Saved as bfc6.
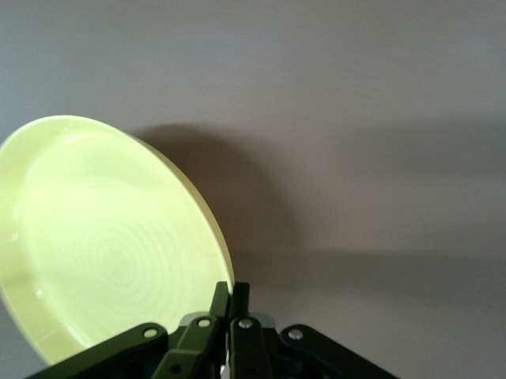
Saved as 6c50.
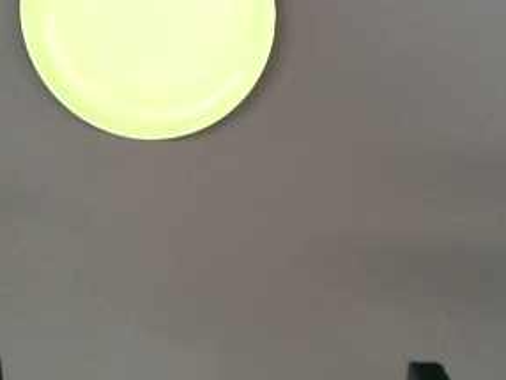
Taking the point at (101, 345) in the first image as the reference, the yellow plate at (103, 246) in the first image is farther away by ten centimetres.
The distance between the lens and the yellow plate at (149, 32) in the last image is fifty-one centimetres.
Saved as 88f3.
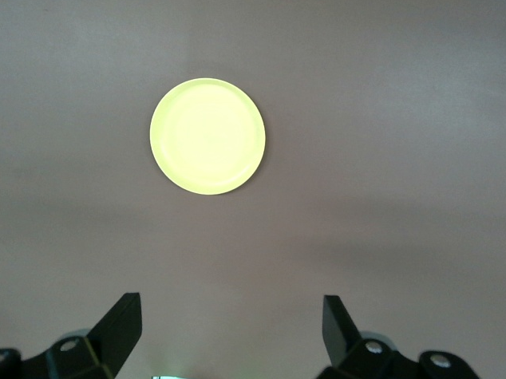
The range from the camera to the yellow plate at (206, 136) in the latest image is fifty-one centimetres.
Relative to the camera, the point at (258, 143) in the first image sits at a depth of nineteen centimetres.
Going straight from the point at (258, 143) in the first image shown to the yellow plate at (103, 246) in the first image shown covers twelve centimetres.
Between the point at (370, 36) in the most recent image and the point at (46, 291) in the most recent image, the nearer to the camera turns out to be the point at (370, 36) in the most recent image.
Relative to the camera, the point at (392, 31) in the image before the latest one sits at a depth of fifty-one centimetres.
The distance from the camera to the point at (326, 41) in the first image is seventeen centimetres.
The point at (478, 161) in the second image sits fifty-three centimetres from the camera.
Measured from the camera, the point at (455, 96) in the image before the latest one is fifty-two centimetres away.
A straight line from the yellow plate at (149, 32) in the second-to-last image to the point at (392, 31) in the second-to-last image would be eighteen centimetres long.
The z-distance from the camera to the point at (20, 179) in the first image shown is nineteen centimetres.
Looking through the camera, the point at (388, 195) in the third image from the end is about eighteen centimetres away.
